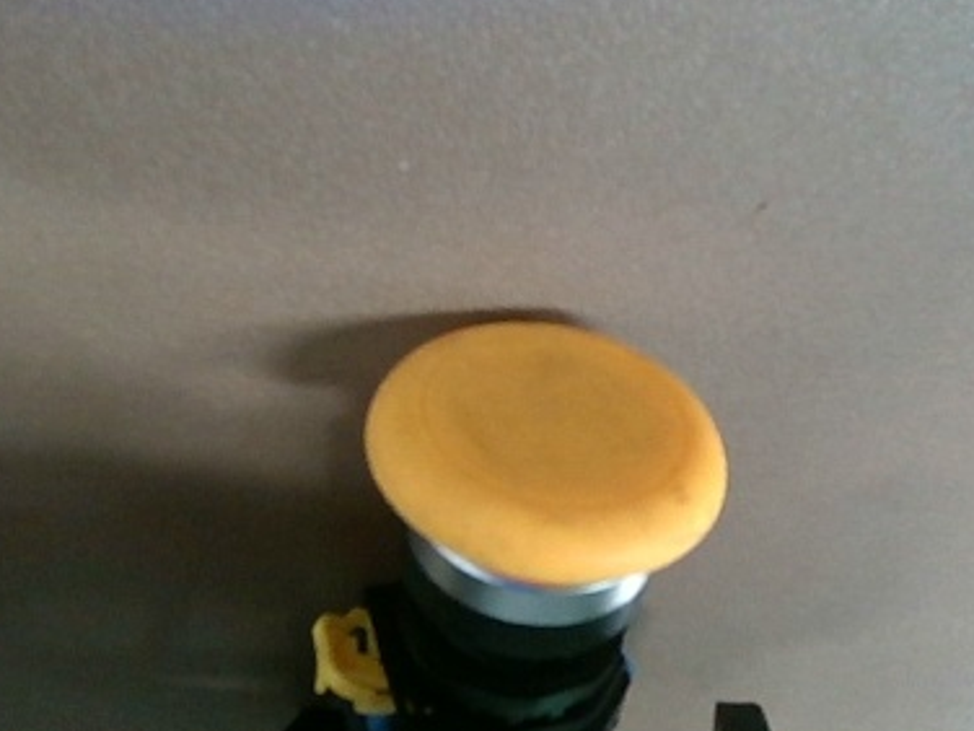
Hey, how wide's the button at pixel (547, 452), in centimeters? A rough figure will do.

About 4 centimeters

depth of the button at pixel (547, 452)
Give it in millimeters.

About 100 millimeters

